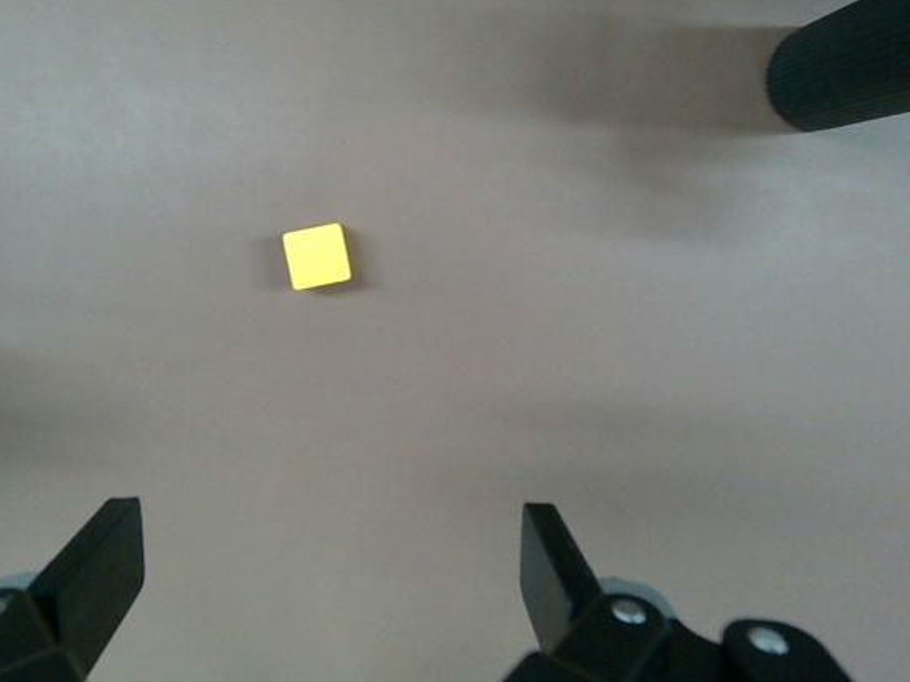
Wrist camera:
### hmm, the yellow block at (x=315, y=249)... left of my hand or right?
left

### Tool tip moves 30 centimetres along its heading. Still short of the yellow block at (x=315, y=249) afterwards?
Yes.

